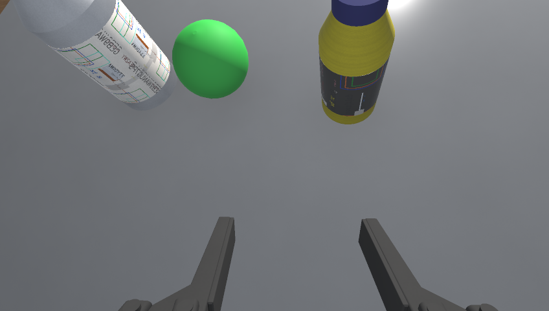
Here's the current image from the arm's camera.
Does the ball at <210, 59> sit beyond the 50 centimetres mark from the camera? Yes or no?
no
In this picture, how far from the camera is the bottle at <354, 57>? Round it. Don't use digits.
sixteen centimetres
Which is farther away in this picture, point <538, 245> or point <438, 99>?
point <438, 99>
